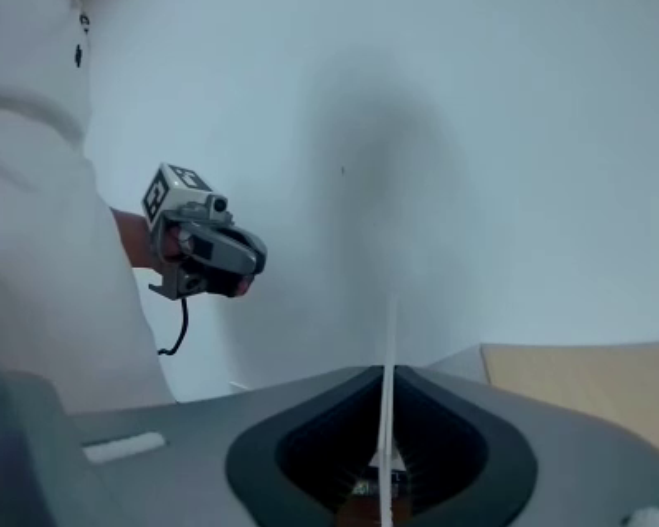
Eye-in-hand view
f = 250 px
i need the depth for pixel (x=540, y=275)
Its depth is about 42.1 centimetres.
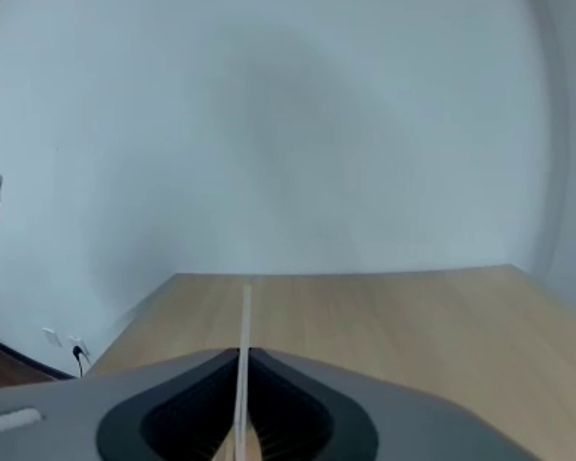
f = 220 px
i need the depth for pixel (x=138, y=102)
Its depth is about 42.4 centimetres.
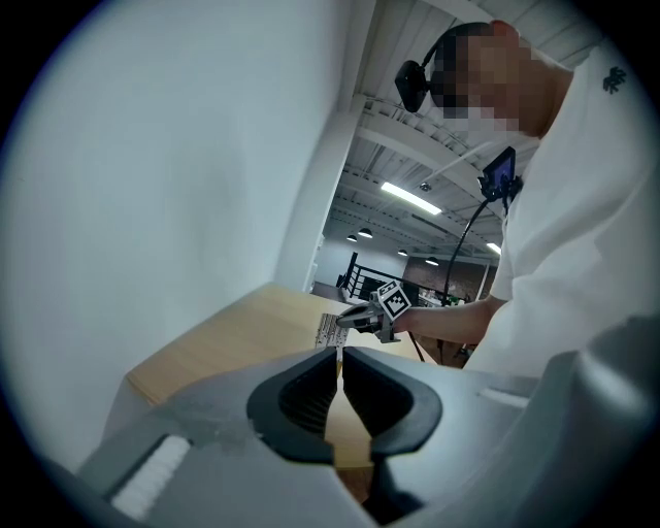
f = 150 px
i need the depth for the card at (x=331, y=331)
Its depth is about 40.2 centimetres.
